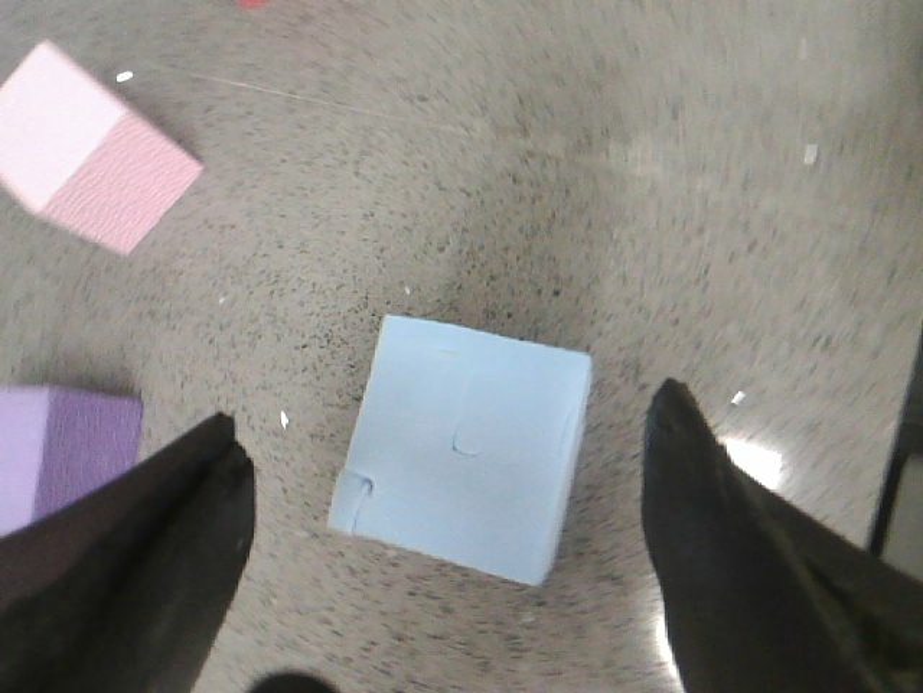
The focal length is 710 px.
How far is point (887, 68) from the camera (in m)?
0.304
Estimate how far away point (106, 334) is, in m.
0.352
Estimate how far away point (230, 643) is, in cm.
30.4
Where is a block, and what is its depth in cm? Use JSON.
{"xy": [456, 475], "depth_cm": 18.5}
